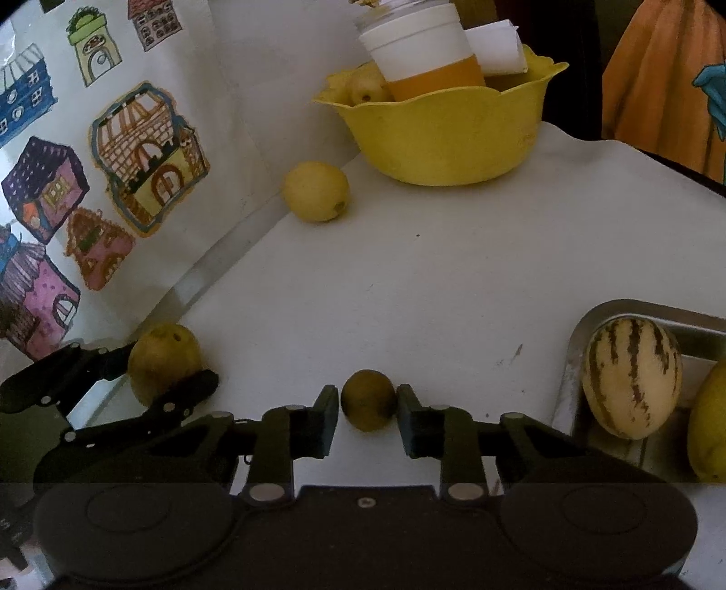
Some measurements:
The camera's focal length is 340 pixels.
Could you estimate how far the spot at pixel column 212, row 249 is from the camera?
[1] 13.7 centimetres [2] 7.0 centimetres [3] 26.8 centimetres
3
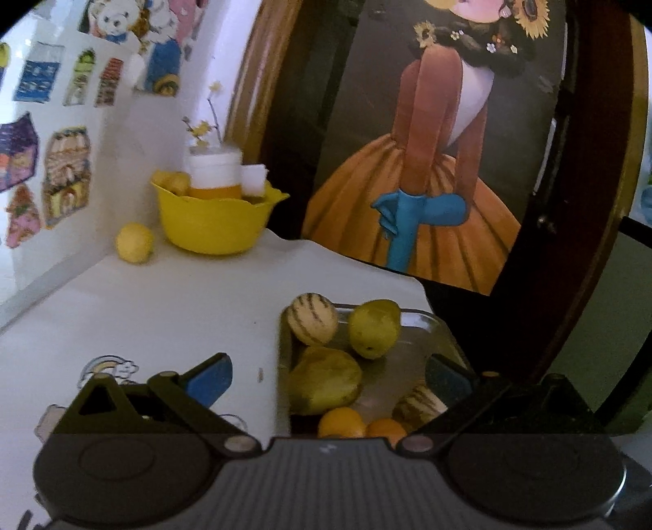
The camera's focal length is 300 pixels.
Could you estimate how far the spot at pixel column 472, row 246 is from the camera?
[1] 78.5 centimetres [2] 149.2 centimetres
1
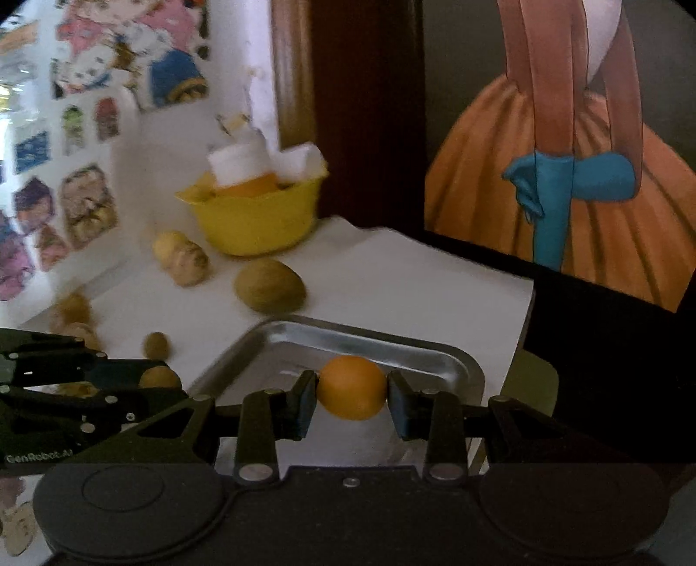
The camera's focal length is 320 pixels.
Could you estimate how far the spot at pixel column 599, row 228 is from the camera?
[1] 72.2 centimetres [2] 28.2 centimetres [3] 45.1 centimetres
3
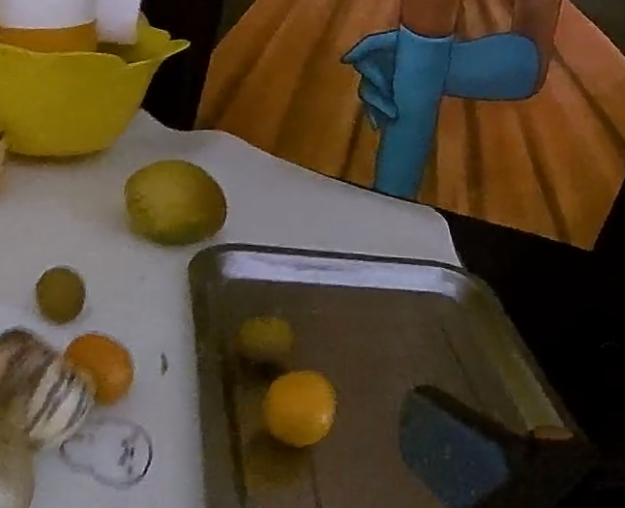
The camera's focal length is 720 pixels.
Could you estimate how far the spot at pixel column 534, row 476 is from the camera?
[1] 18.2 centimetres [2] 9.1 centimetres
2
